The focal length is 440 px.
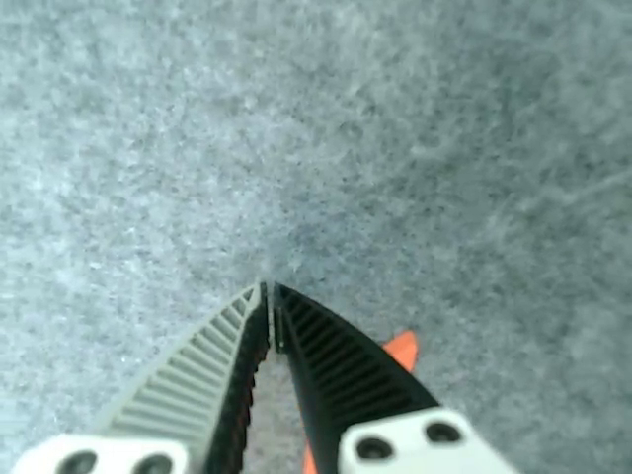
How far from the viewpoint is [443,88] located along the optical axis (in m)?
0.106

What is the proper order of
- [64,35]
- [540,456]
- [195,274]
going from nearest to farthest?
[64,35] → [195,274] → [540,456]

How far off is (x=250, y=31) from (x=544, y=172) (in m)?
0.080

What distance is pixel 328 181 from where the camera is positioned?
0.114 m

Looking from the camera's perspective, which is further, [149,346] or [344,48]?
[149,346]

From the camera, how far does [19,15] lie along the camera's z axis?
0.099 meters

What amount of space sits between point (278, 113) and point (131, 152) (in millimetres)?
38

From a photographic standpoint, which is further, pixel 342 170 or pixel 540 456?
pixel 540 456

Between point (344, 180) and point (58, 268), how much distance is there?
0.263ft

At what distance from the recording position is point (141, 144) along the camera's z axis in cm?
11.0

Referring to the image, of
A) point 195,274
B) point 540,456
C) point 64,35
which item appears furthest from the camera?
point 540,456

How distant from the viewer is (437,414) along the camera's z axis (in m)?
0.074

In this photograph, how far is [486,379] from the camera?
13.7 cm

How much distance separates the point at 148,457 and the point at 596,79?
122 mm

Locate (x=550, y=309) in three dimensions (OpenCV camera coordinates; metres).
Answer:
(0.068, 0.020, 0.129)

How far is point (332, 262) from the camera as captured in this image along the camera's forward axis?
0.122 meters

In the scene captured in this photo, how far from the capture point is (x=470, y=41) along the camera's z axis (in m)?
0.102

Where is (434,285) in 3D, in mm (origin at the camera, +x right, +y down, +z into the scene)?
(34, 13, 125)

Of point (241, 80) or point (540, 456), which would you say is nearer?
point (241, 80)

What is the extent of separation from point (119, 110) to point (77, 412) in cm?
9.3

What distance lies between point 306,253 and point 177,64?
56mm

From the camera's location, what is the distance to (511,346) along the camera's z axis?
133mm

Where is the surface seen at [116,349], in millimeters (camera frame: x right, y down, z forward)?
(-57, 32, 130)
